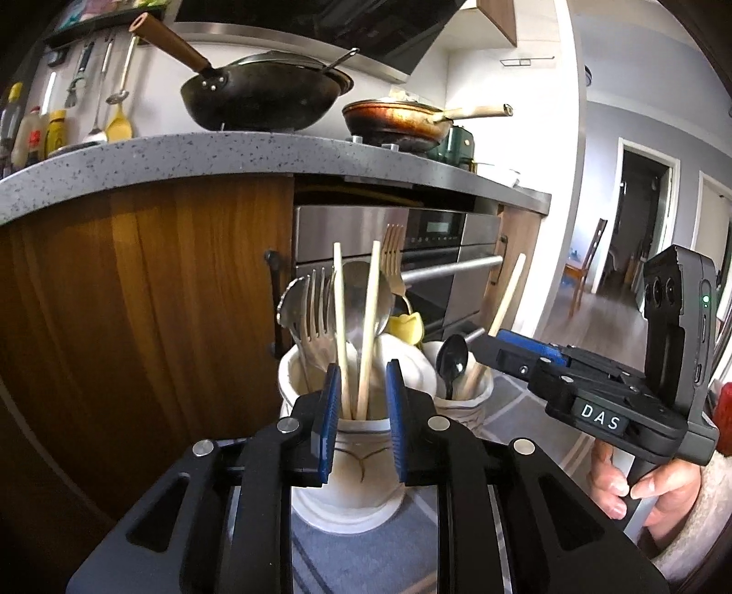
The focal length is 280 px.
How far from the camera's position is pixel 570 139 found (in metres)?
0.748

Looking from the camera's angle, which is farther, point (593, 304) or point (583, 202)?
point (583, 202)

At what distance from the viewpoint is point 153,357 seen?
26.5 cm

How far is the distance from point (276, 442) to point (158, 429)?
379 millimetres

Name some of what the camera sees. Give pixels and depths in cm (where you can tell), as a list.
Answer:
- spoon (361, 298): 16.8 cm
- pale wooden chopstick (368, 333)
- white ceramic holder (351, 461): 12.4 cm
- grey floor mat (366, 558)

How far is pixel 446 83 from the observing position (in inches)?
42.35

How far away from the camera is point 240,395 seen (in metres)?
0.373

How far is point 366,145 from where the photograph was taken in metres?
0.319

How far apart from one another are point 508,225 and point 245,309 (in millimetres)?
744

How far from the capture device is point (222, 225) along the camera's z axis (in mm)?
274

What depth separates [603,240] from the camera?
2.480 m

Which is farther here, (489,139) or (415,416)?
(489,139)

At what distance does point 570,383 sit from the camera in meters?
0.108

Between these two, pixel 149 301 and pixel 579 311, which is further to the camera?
pixel 579 311

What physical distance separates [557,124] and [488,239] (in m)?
0.708

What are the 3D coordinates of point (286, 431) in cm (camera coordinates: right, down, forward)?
(-2.4, 3.9, 7.5)

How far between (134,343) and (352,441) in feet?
0.956

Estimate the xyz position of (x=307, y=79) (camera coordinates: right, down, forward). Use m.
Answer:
(-0.107, -0.402, 0.384)
